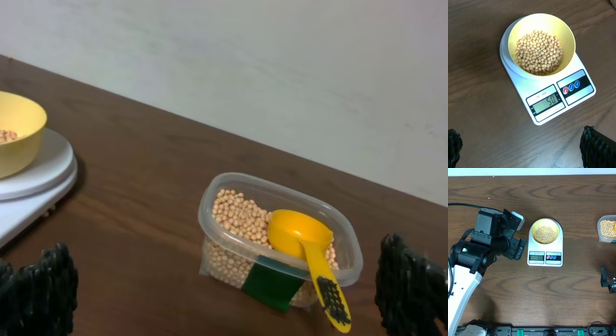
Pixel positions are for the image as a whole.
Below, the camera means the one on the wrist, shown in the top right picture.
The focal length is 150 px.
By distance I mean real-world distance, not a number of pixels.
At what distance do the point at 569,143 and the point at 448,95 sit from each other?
277mm

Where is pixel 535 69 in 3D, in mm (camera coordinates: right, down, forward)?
(6, -28, 291)

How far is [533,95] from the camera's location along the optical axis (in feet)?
1.02

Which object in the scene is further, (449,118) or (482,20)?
(482,20)

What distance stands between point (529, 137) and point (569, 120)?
0.309ft

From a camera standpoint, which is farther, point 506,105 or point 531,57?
point 506,105

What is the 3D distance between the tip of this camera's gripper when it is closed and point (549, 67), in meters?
0.22

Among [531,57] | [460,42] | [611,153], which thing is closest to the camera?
[611,153]

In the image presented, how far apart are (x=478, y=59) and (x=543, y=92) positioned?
0.533 feet

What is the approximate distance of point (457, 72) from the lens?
0.32 meters

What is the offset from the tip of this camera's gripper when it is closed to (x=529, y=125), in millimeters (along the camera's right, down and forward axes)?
(3, 54, 224)

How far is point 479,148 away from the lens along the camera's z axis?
0.30 m

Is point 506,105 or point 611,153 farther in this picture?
point 506,105

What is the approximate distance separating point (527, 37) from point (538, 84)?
9.8 cm

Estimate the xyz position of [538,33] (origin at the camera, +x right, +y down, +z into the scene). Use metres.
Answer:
(0.013, -0.102, 0.311)

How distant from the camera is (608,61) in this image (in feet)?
1.21

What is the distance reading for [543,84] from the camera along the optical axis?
0.32 metres

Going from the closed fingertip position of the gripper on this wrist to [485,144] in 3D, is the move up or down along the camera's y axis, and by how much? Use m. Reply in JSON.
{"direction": "down", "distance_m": 0.089}

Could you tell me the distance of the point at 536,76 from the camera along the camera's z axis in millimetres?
263

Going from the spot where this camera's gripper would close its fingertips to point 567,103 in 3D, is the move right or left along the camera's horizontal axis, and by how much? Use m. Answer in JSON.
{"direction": "right", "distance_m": 0.080}

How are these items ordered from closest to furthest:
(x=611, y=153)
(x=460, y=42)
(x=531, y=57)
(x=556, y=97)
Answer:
1. (x=611, y=153)
2. (x=531, y=57)
3. (x=556, y=97)
4. (x=460, y=42)

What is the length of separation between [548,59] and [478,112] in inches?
7.06

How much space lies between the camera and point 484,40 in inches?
13.62

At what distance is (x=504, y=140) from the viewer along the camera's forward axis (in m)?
0.31

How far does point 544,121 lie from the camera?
30.9 cm

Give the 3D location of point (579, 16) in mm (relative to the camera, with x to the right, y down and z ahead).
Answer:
(118, -168, 385)

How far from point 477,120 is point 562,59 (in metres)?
0.21
